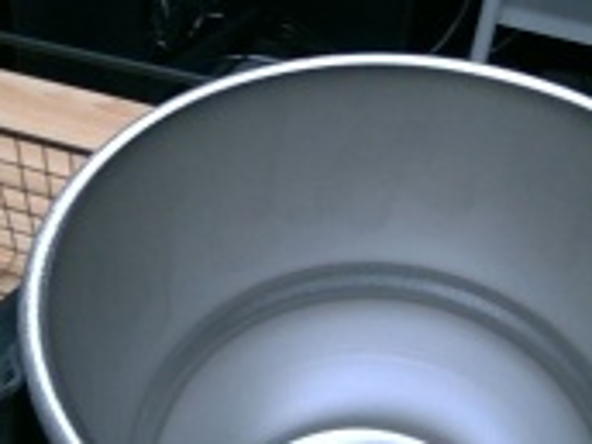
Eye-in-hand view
<question>In this photo, does the metal cup seen at (404, 394) lie less than 0.2 m from the point the shot was taken from? Return a boolean.</question>
<answer>True</answer>
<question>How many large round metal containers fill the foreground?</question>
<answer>Just one</answer>
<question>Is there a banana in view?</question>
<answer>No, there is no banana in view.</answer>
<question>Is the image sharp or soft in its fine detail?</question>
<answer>The image is soft and somewhat blurry.</answer>
<question>Estimate the camera's range to point (418, 438). I need it in m.</question>
<answer>0.124 m</answer>
